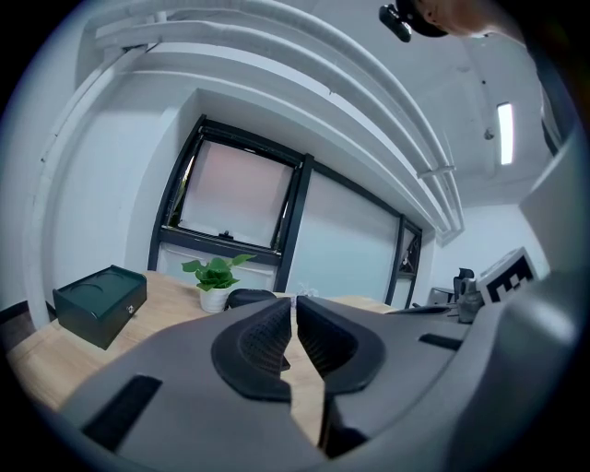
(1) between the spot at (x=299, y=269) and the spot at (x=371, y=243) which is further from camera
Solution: spot at (x=371, y=243)
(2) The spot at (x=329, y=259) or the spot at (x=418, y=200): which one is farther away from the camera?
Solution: spot at (x=418, y=200)
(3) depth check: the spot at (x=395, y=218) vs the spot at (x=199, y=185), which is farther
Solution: spot at (x=395, y=218)
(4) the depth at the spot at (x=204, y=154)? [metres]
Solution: 0.87
